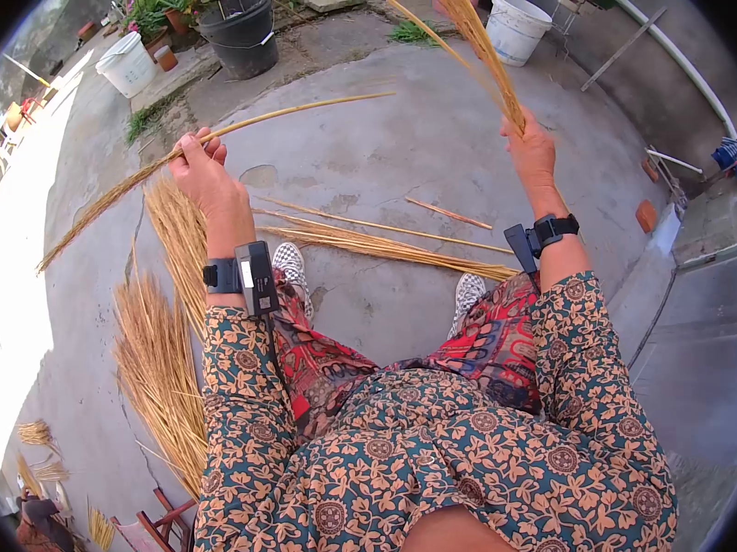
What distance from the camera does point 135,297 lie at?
0.732 metres

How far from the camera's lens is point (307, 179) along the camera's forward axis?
0.857 m

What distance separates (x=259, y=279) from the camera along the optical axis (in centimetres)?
24.7

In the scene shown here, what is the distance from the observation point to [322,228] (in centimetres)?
81.4

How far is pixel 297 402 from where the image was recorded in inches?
13.32

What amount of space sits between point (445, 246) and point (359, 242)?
254 mm

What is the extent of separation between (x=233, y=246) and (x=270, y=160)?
0.733 m

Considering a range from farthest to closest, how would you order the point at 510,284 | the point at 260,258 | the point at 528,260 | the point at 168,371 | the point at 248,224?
the point at 168,371
the point at 510,284
the point at 528,260
the point at 248,224
the point at 260,258

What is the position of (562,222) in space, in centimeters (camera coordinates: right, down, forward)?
(24.5, -7.0, 29.4)

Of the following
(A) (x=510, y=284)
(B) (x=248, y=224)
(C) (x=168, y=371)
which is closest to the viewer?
(B) (x=248, y=224)

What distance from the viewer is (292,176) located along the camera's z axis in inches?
33.79

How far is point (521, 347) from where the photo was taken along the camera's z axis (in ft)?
1.155

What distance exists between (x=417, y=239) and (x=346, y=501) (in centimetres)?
73.0

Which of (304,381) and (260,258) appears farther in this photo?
(304,381)

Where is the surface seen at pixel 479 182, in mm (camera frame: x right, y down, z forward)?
(378, -323, 882)

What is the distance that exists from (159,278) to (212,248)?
0.755m

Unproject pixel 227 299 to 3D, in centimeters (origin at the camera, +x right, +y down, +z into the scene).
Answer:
(-14.2, 2.3, 26.2)

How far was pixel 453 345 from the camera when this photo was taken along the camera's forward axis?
0.465 metres

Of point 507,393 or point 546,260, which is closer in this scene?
point 546,260

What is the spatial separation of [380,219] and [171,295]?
0.714 meters

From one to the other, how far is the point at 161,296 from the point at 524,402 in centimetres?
101.2

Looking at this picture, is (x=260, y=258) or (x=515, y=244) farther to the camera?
(x=515, y=244)

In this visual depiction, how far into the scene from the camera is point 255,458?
200 mm
